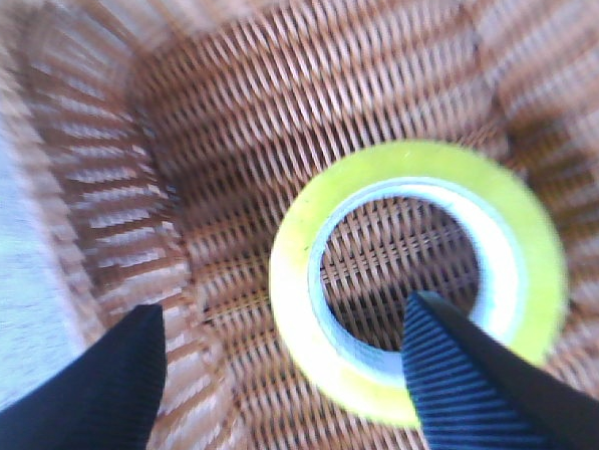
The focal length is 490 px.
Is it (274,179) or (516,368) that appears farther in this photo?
(274,179)

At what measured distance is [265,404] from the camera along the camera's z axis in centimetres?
25.4

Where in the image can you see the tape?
(415, 286)

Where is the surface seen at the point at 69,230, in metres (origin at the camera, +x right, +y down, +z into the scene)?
(-0.098, 0.002, 0.211)

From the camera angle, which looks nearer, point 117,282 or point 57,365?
point 117,282

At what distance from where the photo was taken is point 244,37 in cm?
25.3

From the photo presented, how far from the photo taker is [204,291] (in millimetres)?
256

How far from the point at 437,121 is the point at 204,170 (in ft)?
0.397

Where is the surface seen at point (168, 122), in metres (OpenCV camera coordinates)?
(-0.069, -0.054, 0.257)

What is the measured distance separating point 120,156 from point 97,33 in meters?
0.059

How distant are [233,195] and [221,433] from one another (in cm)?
11.7

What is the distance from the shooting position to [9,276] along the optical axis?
0.280 meters

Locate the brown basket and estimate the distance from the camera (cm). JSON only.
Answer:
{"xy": [227, 166], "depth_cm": 25.4}

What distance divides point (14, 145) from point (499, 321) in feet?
0.711

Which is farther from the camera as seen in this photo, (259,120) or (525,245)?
(259,120)

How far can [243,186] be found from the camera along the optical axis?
0.254 meters

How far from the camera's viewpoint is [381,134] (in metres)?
0.246

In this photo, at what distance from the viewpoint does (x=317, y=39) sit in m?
0.248

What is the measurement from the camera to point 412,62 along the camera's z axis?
0.243 m
